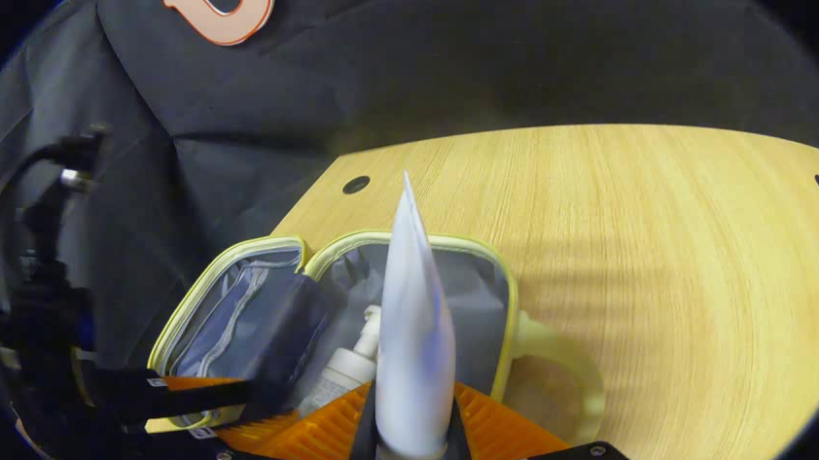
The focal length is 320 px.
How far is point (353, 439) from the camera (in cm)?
9.2
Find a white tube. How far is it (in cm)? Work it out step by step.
Position in the image: (416, 325)
Endpoints: (381, 321), (452, 326)
Size in pixels = sqrt((452 - 381)**2 + (326 - 321)**2) = 71 px
Actual size ~ 2.5 cm
Distance = focal length * actual size / size in pixels = 320 * 2.5 / 71 = 11.3 cm
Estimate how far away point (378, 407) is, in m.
0.110
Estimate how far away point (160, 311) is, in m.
0.555
